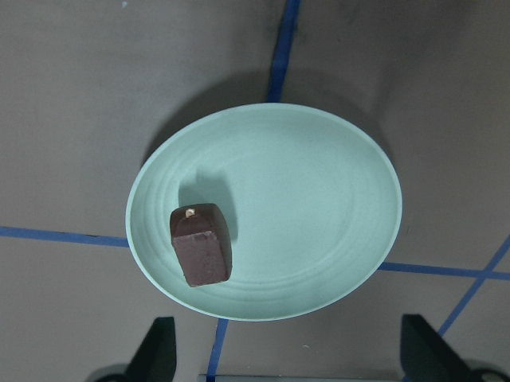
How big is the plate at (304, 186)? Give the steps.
Actual size ≈ 19.1 cm
Opposite edges: (127, 212), (401, 212)
Size in the image = 401 − 127 = 274 px
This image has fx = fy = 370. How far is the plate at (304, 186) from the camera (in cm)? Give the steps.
Depth = focal length × actual size / size in the image = 370 × 19.1 / 274 = 25.8 cm
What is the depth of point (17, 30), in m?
0.205
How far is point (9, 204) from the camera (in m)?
0.268
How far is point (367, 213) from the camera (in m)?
0.286
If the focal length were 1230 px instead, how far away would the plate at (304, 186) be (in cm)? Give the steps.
Depth = focal length × actual size / size in the image = 1230 × 19.1 / 274 = 85.7 cm
